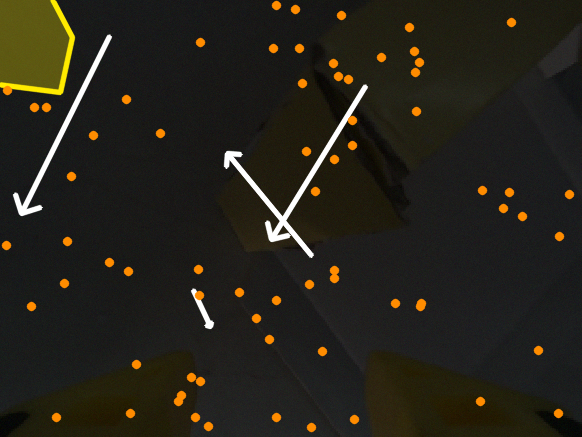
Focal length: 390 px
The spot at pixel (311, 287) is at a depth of 7.7 inches.
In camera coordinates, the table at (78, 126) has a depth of 6.8 inches.
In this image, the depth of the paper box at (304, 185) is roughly 3.5 inches.
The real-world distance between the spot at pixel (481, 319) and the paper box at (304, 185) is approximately 7.4 inches.
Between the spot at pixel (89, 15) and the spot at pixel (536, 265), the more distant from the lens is the spot at pixel (536, 265).
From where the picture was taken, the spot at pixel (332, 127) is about 2.6 inches away.
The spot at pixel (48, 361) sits 6.2 inches from the camera.
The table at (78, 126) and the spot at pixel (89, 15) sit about 2.1 inches from each other.
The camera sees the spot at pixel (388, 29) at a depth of 2.5 inches.
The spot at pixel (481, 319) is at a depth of 8.9 inches.
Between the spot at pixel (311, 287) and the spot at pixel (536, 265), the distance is 5.9 inches.
